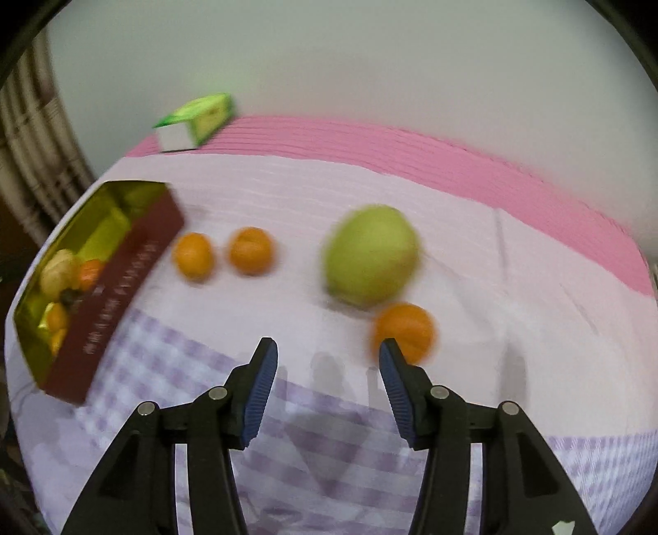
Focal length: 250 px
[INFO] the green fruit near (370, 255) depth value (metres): 0.142
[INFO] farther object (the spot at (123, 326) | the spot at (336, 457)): spot at (123, 326)
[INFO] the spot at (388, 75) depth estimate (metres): 0.278
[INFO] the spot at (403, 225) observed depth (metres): 0.150
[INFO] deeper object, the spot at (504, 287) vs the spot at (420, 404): spot at (504, 287)
